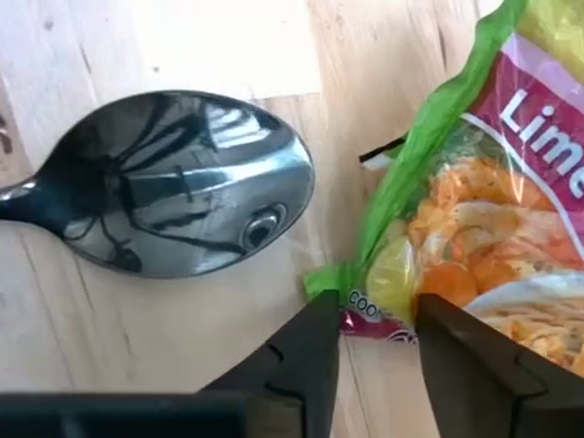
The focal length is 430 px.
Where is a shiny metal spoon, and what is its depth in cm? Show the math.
Position in the image: (171, 185)
Endpoints: (118, 101), (118, 269)
Span in pixels = 269 - 101 = 168 px
Physical span: about 3.4 cm
Depth = focal length * physical span / span in pixels = 430 * 3.4 / 168 = 8.7 cm
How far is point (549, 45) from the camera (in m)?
0.084
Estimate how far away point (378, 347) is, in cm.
12.6
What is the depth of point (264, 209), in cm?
9.1
